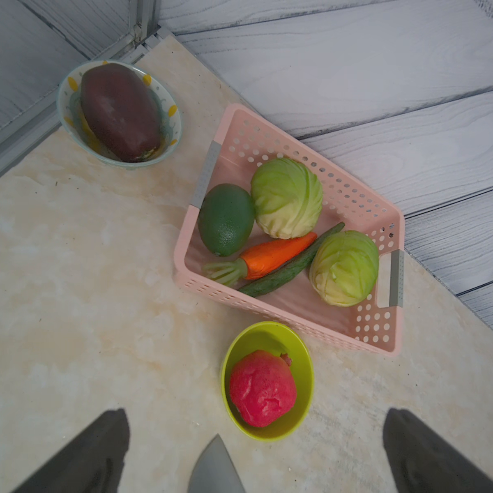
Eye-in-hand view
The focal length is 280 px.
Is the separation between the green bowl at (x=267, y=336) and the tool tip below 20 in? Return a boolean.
True
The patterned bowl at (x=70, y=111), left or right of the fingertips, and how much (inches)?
Left 6.9 in.
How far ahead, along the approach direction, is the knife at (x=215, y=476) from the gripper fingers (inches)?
Approximately 3.9 in.
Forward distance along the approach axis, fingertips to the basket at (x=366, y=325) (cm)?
Approximately 23.5 cm.
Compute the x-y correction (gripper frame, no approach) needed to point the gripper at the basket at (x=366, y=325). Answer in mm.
Right 164 mm, down 161 mm.
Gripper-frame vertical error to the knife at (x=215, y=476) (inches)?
Down 9.2 in.
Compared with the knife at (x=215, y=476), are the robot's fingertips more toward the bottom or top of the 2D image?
Top.
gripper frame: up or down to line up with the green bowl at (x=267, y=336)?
Down.
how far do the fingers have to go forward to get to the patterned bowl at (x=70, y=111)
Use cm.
Approximately 24.6 cm.
